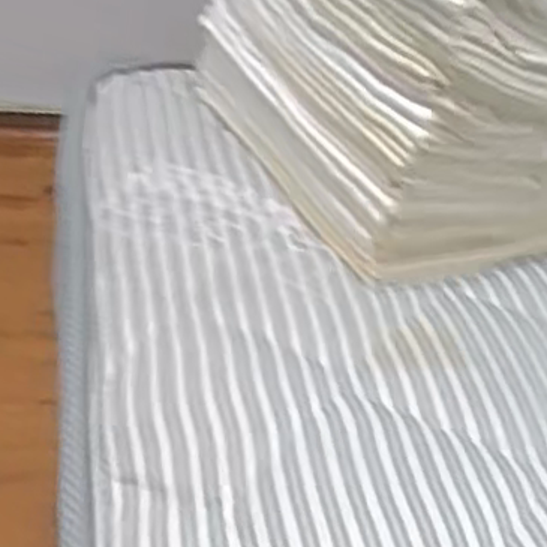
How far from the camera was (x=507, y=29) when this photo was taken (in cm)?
44.3

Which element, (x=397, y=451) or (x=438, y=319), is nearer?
(x=397, y=451)

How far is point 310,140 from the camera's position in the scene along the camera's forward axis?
56.0 centimetres

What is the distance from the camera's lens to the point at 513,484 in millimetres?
410

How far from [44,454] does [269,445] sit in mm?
1026

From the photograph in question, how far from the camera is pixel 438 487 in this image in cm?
40.6

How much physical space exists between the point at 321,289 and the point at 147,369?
10.0 centimetres

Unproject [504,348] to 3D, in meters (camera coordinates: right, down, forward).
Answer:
(0.117, 0.038, 0.476)

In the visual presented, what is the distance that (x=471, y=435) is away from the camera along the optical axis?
430mm

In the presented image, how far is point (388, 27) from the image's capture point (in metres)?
0.491

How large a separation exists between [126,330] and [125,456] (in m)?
0.077

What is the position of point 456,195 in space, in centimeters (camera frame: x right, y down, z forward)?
(9.6, -4.1, 49.8)

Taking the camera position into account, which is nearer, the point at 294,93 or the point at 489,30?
the point at 489,30

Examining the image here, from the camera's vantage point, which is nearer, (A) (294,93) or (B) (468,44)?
(B) (468,44)

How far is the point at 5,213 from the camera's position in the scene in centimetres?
175.1

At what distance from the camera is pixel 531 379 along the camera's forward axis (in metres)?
0.458

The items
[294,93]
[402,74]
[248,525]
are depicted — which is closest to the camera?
[248,525]

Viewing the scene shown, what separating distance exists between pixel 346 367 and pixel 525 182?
0.143 m

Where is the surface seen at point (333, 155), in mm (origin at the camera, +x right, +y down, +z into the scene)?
(33, -65, 531)

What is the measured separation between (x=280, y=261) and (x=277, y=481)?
0.143m

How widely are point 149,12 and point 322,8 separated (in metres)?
0.392

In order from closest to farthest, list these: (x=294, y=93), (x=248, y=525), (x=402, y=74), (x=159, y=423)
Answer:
1. (x=248, y=525)
2. (x=159, y=423)
3. (x=402, y=74)
4. (x=294, y=93)

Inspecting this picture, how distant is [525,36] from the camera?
0.448 m
